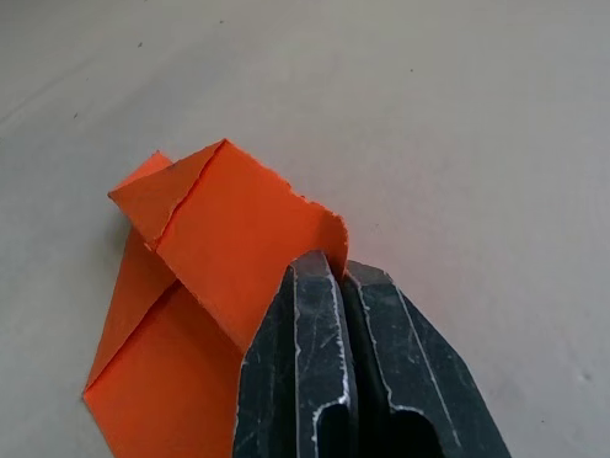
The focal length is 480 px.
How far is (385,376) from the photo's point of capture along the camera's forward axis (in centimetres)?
6.4

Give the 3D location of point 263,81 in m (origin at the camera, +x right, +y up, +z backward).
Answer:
(-0.019, 0.068, -0.220)

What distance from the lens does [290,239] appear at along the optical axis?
116 millimetres

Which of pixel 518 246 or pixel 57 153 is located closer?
pixel 518 246

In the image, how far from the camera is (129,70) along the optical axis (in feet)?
0.922

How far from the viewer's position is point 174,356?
0.444ft

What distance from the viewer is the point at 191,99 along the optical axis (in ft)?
0.770

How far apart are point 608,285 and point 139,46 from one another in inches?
11.25

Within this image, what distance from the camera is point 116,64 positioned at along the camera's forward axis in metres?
0.295

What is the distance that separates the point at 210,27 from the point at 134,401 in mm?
217

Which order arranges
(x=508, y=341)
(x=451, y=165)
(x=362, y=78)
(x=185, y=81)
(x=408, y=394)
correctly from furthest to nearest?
(x=185, y=81) → (x=362, y=78) → (x=451, y=165) → (x=508, y=341) → (x=408, y=394)

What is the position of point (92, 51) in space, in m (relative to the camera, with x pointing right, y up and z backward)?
(-0.144, 0.121, -0.320)

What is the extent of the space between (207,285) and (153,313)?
0.035m

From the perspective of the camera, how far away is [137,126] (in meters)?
0.239

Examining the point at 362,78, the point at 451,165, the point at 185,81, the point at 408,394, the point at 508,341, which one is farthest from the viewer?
the point at 185,81

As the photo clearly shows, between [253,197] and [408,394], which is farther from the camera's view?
[253,197]

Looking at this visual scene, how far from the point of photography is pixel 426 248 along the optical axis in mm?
138

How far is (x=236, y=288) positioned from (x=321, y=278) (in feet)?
0.132

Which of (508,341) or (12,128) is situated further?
(12,128)

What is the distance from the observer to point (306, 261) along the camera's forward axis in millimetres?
90

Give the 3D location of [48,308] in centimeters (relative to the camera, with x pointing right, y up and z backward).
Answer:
(-10.2, -3.2, -19.0)

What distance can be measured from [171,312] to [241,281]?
0.122 feet

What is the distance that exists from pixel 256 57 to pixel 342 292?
0.183 m
